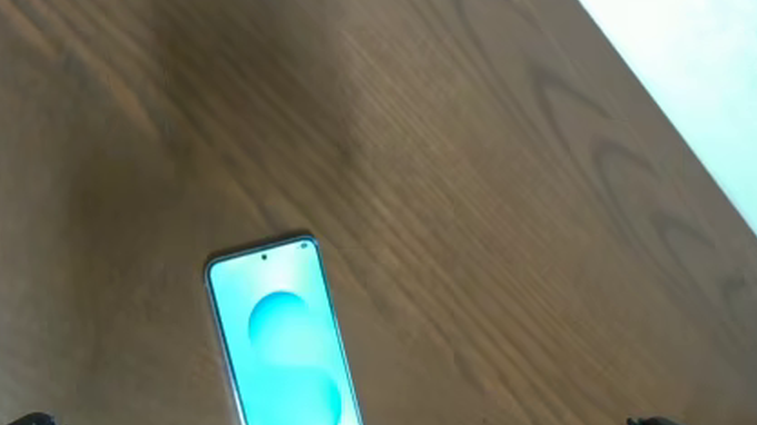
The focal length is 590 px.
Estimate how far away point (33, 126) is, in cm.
28.3
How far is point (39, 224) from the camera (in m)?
0.28
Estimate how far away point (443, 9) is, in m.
0.43
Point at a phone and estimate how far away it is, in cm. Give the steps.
Pixel: (294, 398)
Opposite edges: (234, 388), (345, 361)
Apparent span = √((345 - 234)² + (388 - 361)²) = 114 px
Actual span ≈ 6.8 cm
Depth = focal length · actual span / apparent span = 590 · 6.8 / 114 = 35.2 cm
